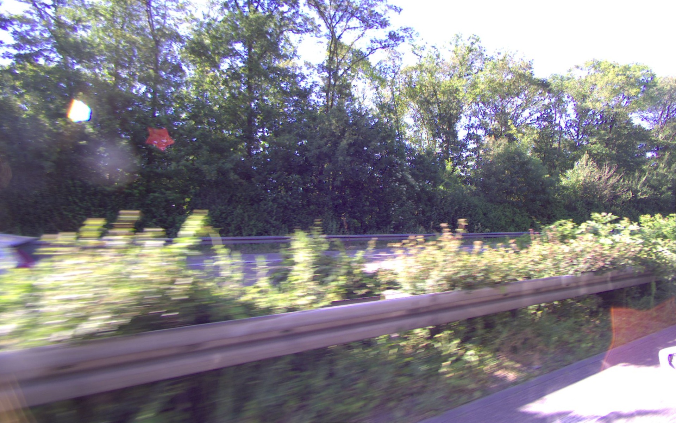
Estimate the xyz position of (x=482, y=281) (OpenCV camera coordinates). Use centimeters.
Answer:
(149, 68, 365)

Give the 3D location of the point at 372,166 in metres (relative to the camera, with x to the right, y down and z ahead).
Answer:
(2.07, -2.99, 22.54)

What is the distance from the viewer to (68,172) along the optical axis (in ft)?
49.3

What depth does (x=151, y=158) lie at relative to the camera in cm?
1859

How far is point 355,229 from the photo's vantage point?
890 inches

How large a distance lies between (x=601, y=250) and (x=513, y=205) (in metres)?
28.5

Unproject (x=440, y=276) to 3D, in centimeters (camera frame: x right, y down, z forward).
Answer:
(98, 59, 339)

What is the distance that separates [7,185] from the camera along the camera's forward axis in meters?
13.9

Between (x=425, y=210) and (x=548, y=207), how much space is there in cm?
1655

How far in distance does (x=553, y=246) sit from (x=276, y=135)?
18.9 meters

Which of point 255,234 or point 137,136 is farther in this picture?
point 255,234

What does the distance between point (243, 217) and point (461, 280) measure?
16.5 m

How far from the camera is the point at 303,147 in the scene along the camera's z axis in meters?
21.8

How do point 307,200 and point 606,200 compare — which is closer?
point 307,200

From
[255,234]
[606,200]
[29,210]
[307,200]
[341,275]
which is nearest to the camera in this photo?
[341,275]

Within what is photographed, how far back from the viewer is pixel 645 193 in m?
44.5

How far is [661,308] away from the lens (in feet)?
17.1

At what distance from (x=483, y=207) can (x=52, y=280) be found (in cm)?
2856

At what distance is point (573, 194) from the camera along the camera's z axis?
3646 cm

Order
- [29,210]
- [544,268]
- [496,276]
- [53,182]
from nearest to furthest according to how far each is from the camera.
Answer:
[496,276]
[544,268]
[29,210]
[53,182]

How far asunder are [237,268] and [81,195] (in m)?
9.32

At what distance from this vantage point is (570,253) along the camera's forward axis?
4782 mm

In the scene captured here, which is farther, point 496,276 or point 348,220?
point 348,220
